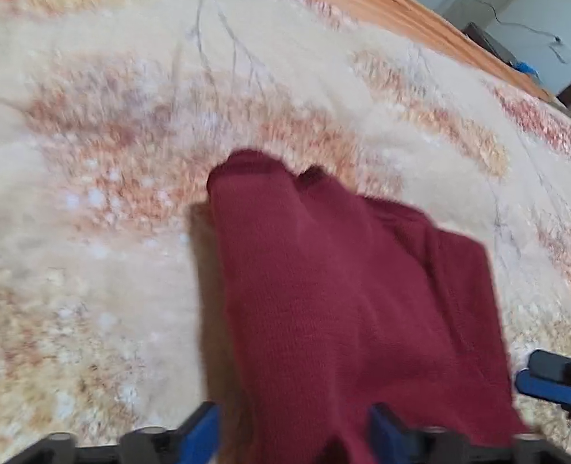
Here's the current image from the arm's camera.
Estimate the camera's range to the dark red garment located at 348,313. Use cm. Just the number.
18.9

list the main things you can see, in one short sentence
there's a dark red cloth item, a pale patterned surface, some black and blue gripper parts and a brown edge at the top right.

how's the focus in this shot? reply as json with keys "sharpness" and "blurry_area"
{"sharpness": "soft", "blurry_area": "gripper parts along the bottom edge"}

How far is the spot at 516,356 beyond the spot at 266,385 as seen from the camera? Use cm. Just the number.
15.6

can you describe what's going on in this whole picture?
a dark red piece of cloth or clothing is bunched up on a pale surface with a blotchy floral-looking pattern. black and blue gripper parts show along the bottom and right edges. there's a strip of brown edge and a bit of background in the top right corner.

